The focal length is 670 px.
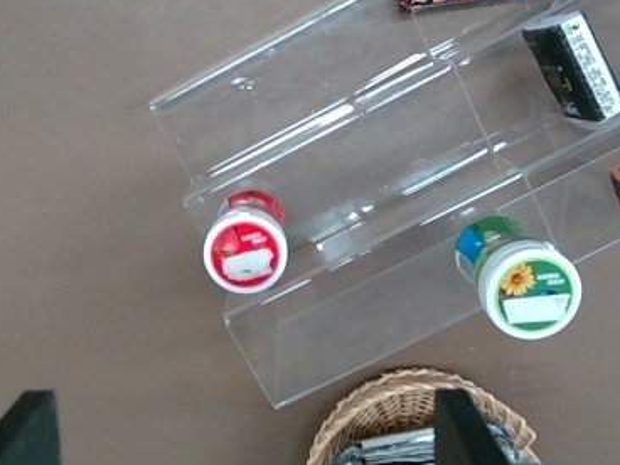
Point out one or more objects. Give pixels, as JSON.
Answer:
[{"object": "clear stepped stand", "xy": [384, 154]}]

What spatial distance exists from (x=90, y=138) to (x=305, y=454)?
1.133ft

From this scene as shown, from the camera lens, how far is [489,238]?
39.2 cm

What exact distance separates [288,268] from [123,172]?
0.17 metres

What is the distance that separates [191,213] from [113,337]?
0.518 ft

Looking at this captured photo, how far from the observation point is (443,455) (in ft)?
0.45

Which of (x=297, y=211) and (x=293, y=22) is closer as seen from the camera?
(x=293, y=22)

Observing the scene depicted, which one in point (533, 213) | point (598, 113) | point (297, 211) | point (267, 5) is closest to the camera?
point (598, 113)

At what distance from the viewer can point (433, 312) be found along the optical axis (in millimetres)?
507

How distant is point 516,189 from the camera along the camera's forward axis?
48.1cm

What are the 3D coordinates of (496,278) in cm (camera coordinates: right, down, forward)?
(9.8, 2.4, 35.8)

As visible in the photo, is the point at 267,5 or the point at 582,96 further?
the point at 267,5

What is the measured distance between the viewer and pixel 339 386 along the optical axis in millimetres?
624

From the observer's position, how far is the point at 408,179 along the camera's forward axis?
576mm

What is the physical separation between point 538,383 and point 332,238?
233 mm

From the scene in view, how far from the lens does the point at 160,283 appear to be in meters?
0.60

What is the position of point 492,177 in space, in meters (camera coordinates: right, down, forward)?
(0.148, -0.045, 0.542)

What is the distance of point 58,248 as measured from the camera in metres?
0.58
